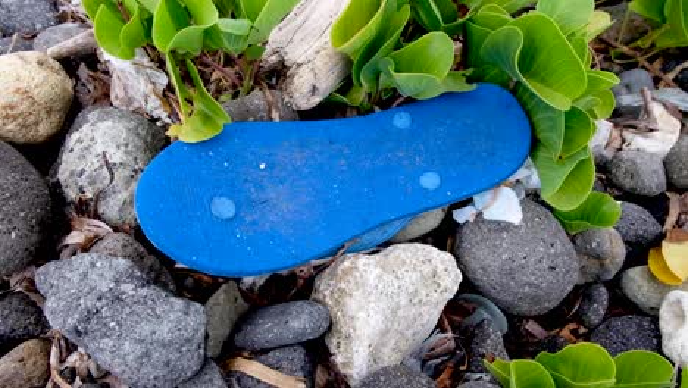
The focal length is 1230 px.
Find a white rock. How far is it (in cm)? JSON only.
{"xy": [384, 304], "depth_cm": 74.3}
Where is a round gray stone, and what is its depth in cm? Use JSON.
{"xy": [519, 260], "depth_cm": 78.2}
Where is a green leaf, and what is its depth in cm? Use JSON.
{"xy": [535, 59], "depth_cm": 76.2}
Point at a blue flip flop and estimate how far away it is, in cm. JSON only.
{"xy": [324, 181], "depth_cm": 76.8}
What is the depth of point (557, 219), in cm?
81.9
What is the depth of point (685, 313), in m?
0.79
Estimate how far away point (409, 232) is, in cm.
80.2
